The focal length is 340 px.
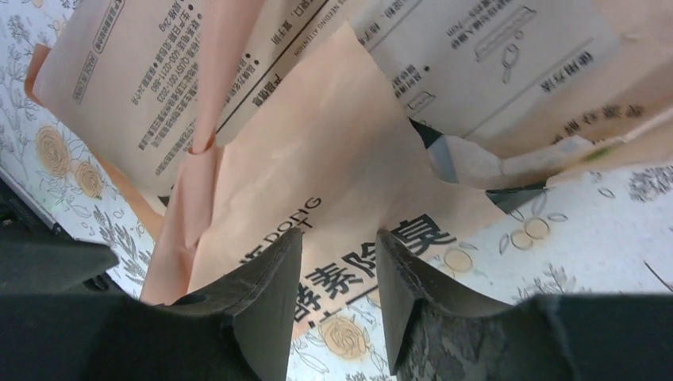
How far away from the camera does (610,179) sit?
5.22 inches

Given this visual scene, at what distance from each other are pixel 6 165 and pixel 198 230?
0.817ft

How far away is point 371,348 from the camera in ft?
0.632

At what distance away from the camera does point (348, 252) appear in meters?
0.169

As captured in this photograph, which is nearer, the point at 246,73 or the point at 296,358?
the point at 246,73

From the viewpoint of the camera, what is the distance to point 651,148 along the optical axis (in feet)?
0.413

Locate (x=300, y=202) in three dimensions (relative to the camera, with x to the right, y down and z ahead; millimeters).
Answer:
(-18, 3, 154)

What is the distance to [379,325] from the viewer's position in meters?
0.187

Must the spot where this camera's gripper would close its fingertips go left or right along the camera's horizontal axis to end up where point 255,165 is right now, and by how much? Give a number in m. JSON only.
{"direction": "left", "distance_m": 0.035}

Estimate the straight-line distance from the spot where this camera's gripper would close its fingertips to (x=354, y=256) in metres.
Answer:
0.026

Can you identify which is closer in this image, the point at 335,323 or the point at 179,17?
the point at 179,17

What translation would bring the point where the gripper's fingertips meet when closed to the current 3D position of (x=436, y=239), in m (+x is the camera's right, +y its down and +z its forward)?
(0.044, 0.002, 0.004)

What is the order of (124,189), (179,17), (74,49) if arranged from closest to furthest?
(179,17), (74,49), (124,189)

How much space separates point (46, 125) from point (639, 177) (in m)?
0.358

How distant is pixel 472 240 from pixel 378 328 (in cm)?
7.3

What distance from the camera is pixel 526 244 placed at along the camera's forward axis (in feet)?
0.491

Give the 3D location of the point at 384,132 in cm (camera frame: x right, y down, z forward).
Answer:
(1.8, -2.5, 13.9)

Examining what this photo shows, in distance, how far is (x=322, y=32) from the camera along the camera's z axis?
134 millimetres

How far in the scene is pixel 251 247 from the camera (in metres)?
0.167

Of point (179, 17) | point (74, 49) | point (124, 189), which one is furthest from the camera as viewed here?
point (124, 189)

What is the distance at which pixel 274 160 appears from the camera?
146mm

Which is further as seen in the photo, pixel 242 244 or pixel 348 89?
pixel 242 244

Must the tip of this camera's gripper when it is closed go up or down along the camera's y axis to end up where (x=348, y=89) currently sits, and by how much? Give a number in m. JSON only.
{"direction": "up", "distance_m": 0.060}

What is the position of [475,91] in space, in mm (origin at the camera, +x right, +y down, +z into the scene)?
(56, -42, 140)

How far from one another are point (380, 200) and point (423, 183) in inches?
0.78

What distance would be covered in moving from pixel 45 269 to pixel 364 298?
15.2 cm

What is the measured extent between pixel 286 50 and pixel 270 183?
0.055m
